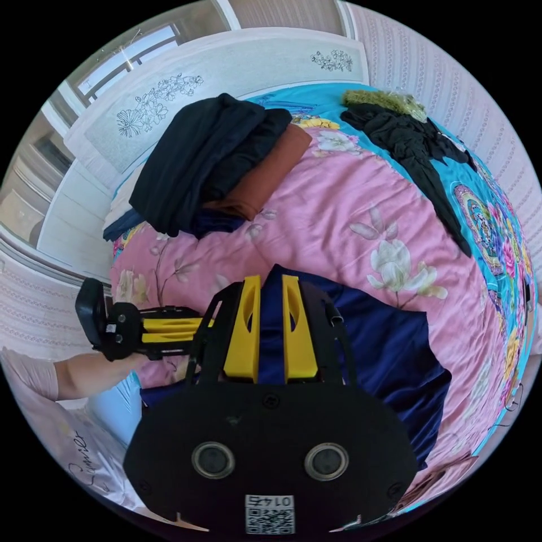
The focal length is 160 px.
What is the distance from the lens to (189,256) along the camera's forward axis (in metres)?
0.286

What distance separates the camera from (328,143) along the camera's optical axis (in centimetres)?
30.1

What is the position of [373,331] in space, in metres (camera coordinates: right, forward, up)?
(0.144, 0.184, -0.077)

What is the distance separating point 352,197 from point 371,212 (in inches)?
1.75

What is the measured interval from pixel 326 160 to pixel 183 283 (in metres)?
0.391

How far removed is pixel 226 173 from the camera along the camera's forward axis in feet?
0.687

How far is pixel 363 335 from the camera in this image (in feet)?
0.613

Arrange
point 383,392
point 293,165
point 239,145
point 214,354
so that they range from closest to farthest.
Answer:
point 214,354 < point 383,392 < point 239,145 < point 293,165

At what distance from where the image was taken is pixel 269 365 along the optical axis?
0.202m

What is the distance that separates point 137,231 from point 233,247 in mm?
332

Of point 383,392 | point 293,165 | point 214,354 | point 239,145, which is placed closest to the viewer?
point 214,354

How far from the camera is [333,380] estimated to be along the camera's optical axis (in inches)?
2.08

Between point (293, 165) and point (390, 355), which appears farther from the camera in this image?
point (293, 165)

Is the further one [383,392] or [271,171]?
[271,171]

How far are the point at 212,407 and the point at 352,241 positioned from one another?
261 millimetres

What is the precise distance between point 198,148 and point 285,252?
21.7 cm

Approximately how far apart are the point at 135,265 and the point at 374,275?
1.655ft

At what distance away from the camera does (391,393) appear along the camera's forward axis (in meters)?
0.159

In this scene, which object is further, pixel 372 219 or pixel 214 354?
pixel 372 219

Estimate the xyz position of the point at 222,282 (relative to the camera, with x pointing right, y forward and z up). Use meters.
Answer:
(-0.078, 0.255, -0.011)

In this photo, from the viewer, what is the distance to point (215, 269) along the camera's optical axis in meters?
0.264

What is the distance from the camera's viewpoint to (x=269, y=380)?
19.4 cm

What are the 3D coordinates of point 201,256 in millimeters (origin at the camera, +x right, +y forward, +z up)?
(-128, 281, 38)
